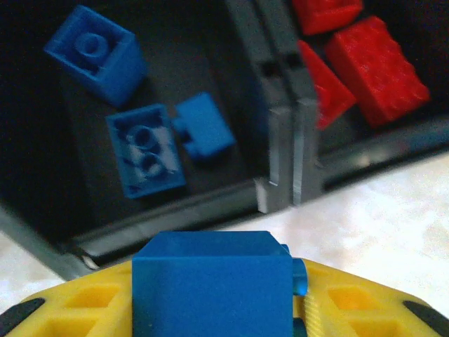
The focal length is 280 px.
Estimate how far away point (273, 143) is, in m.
0.115
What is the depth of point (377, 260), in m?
0.174
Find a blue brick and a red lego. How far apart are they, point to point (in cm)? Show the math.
Blue brick: pixel (150, 168), depth ≈ 15.6 cm
Red lego: pixel (367, 59), depth ≈ 17.1 cm
Difference across the image ≈ 14.9 cm
Depth difference = 17.1 - 15.6 = 1.5 cm
Total distance = √(difference across the image² + depth difference²) = √(14.9² + 1.5²) = 15.0 cm
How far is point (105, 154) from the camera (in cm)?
17.5
